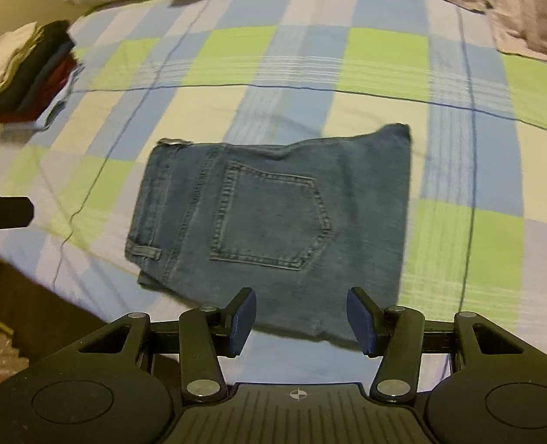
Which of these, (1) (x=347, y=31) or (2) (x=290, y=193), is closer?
(2) (x=290, y=193)

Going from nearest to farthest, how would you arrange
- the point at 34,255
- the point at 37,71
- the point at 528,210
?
the point at 528,210
the point at 34,255
the point at 37,71

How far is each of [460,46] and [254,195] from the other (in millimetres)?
457

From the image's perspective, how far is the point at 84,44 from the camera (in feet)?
2.478

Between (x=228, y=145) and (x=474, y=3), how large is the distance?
572mm

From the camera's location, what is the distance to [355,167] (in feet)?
1.186

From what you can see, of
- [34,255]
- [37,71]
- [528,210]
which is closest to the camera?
[528,210]

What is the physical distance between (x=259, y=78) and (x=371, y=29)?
22.9 centimetres

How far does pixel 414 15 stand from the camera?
1.604 ft

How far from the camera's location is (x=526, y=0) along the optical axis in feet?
1.182

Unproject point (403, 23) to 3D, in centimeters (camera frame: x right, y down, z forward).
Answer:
(23.6, -37.1, 48.8)

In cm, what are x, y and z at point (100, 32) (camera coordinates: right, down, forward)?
(-53.7, -56.7, 75.7)

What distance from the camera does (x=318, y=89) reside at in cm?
47.4

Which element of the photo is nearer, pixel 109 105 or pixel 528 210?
pixel 528 210

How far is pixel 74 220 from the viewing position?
0.488 metres

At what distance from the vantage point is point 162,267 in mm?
369

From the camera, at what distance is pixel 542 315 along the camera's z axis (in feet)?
0.886

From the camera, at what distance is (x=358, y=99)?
451 millimetres

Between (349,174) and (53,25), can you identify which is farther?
(53,25)

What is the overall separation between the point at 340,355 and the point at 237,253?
15.8 centimetres

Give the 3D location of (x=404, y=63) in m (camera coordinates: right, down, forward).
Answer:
(0.212, -0.262, 0.458)

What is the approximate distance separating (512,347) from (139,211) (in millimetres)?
405

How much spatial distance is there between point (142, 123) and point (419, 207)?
48.0 cm
